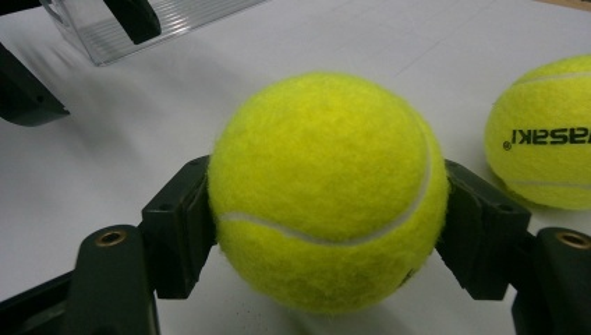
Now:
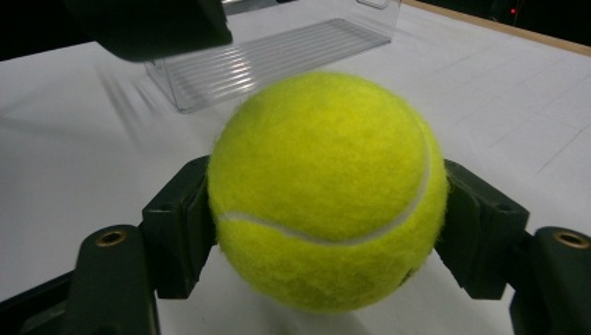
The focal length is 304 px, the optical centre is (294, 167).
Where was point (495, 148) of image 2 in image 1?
[367, 62]
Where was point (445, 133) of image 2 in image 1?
[329, 55]
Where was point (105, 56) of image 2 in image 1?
[16, 25]
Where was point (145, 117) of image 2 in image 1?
[64, 73]
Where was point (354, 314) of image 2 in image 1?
hidden
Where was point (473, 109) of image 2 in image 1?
[356, 35]
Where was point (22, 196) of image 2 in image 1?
out of view
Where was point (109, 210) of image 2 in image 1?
[35, 144]
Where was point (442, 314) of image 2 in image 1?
hidden
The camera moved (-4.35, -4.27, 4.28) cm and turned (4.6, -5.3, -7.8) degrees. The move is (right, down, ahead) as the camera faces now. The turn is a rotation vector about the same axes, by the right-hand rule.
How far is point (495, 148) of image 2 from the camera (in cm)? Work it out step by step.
Match in image 1: (367, 62)
Lens distortion: small
Without the rotation = (367, 62) rotated by (-4.6, 5.3, 7.8) degrees = (408, 99)
Shift in x = 408 - 495 = -87 px
Pixels from centre = 408 - 294 = 114 px
Depth = (focal length * move right - pixels from centre * move ahead) / shift = (304 * (-4.35) - 114 * 4.28) / (-87) = (-1322.4 - 487.92) / (-87) = -1810.32 / (-87) = 20.8 cm
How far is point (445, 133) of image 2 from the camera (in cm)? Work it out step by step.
Match in image 1: (329, 55)
Lens distortion: small
Without the rotation = (329, 55) rotated by (-4.6, 5.3, 7.8) degrees = (370, 88)
Shift in x = 370 - 445 = -75 px
Pixels from centre = 370 - 294 = 76 px
Depth = (focal length * move right - pixels from centre * move ahead) / shift = (304 * (-4.35) - 76 * 4.28) / (-75) = (-1322.4 - 325.28) / (-75) = -1647.68 / (-75) = 22.0 cm
